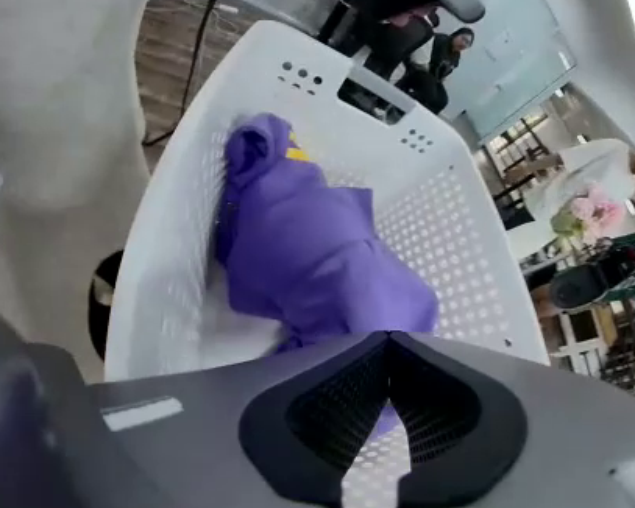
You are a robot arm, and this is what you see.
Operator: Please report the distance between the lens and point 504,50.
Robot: 170.9 cm.
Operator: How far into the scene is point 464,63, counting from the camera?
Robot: 208.6 cm.
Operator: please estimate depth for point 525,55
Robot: 163.2 cm.
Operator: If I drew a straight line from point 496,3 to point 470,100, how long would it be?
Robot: 151.4 cm.
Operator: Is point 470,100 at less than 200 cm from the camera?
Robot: No.
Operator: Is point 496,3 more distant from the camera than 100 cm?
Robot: Yes.
